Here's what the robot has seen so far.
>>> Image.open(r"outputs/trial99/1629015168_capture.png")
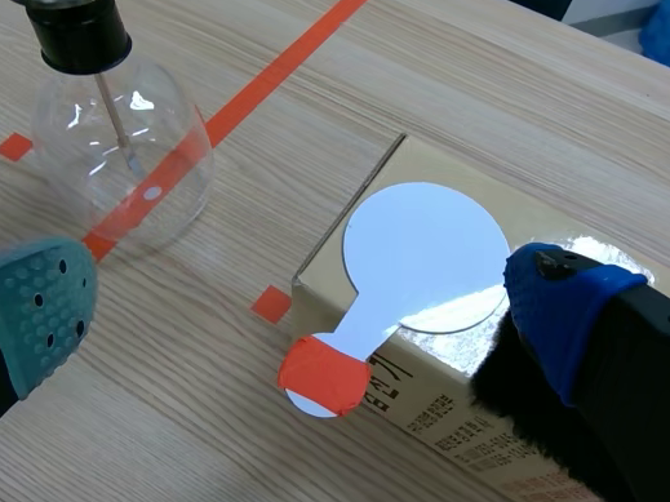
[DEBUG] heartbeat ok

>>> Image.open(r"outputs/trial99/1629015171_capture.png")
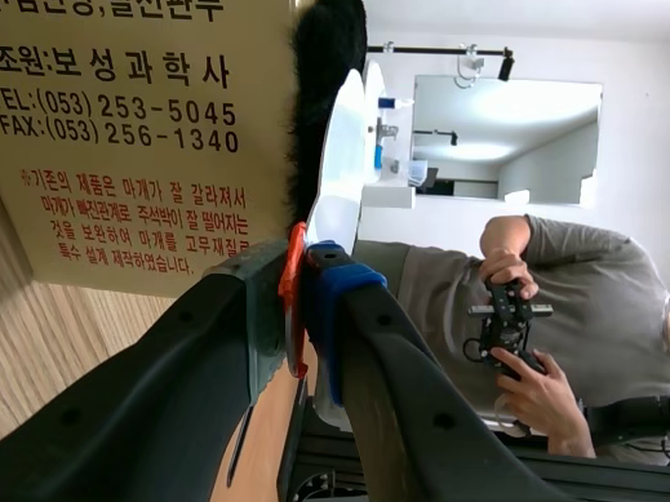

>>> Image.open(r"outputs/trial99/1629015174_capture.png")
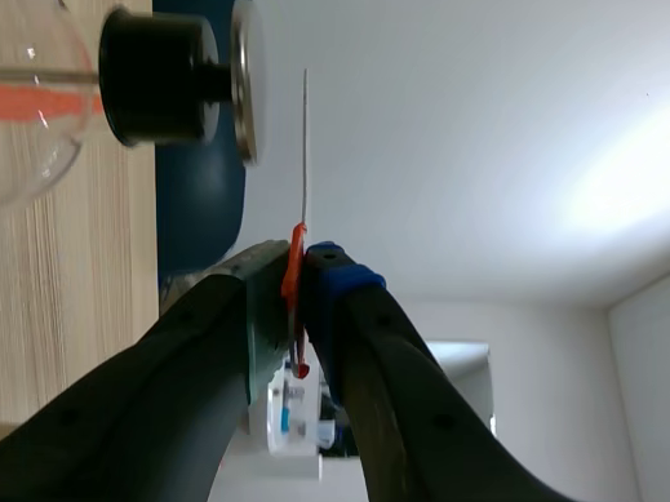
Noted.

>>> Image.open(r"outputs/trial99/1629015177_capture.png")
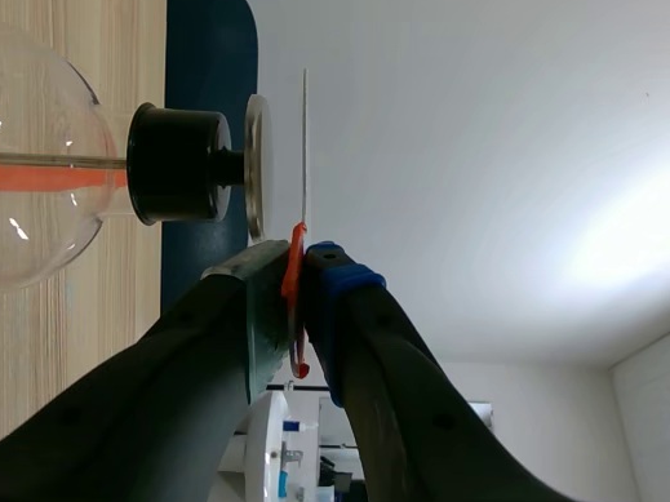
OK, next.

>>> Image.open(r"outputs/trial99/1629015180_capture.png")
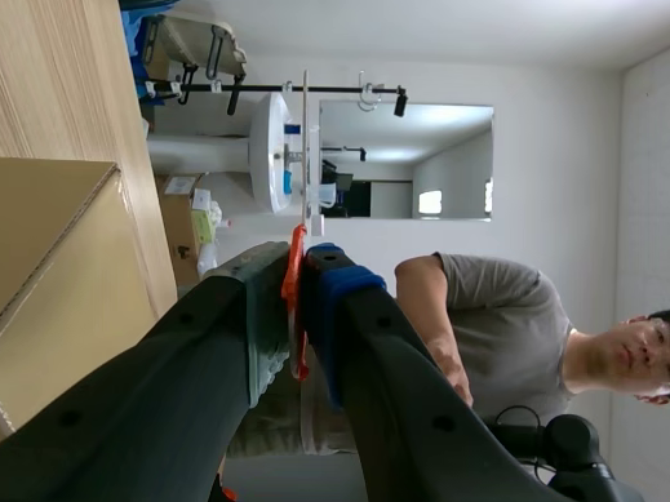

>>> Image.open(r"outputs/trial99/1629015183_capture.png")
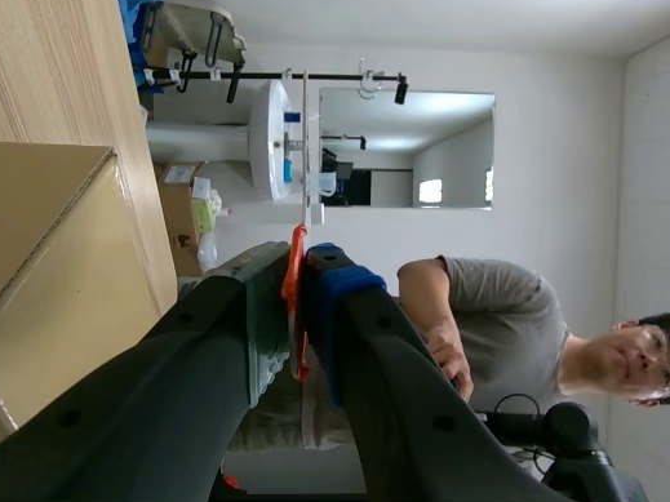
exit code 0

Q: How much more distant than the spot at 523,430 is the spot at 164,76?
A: 769 millimeters.
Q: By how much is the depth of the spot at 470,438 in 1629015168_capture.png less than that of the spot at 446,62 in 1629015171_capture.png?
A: 2201 millimeters.
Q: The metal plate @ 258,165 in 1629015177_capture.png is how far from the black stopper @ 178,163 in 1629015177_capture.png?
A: 25 millimeters.
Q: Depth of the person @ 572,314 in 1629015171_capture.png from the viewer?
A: 921 millimeters.
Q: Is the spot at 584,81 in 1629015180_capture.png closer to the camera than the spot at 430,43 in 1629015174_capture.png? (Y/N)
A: N.
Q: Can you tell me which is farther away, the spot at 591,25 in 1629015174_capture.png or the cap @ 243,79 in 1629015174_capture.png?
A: The spot at 591,25 in 1629015174_capture.png.
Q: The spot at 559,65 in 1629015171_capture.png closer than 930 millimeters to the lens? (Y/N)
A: N.
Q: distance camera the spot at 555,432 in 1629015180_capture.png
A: 958 millimeters.
